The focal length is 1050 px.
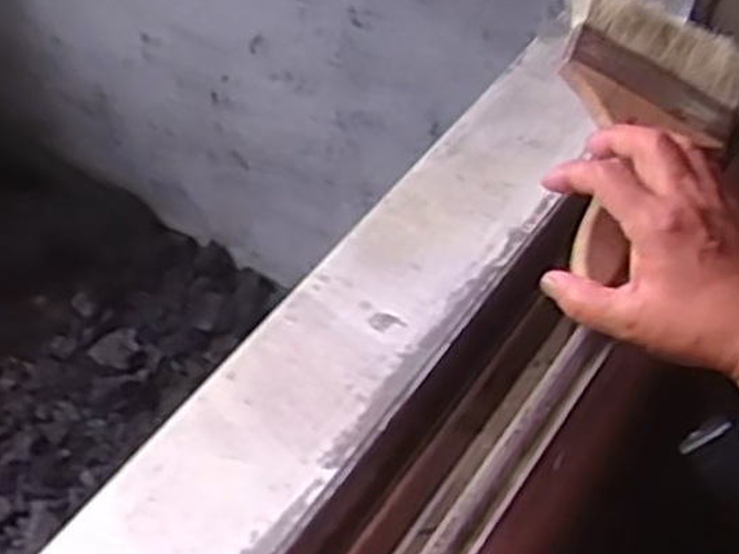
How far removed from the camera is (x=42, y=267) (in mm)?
1632

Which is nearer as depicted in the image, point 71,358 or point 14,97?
point 71,358

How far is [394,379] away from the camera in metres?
0.539

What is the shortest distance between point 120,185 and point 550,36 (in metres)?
1.135

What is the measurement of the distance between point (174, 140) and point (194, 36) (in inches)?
8.39

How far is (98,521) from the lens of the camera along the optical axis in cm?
49.2

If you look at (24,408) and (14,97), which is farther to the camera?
(14,97)

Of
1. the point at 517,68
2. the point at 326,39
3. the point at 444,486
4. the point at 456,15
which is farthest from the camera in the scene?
the point at 326,39

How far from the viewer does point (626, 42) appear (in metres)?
0.636

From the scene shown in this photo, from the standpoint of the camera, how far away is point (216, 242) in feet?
5.473

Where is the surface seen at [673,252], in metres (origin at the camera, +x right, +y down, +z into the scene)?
(0.147, -0.012, 0.505)

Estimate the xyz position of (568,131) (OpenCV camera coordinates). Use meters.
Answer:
(0.123, -0.090, 0.647)

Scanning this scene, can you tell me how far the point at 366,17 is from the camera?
46.20 inches

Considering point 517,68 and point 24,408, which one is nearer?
point 517,68

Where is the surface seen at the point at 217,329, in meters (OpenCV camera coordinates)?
(-0.232, 0.080, 1.604)

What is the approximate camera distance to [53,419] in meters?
1.482

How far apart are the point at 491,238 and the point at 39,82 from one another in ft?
4.096

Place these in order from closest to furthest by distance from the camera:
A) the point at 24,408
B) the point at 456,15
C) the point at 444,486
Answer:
the point at 444,486 < the point at 456,15 < the point at 24,408

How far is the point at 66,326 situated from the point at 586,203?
1.184 m

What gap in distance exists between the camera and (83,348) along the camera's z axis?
1.541 metres

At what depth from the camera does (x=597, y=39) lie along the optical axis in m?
0.628

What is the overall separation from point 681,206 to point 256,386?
231 millimetres

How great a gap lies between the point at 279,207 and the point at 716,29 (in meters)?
0.963
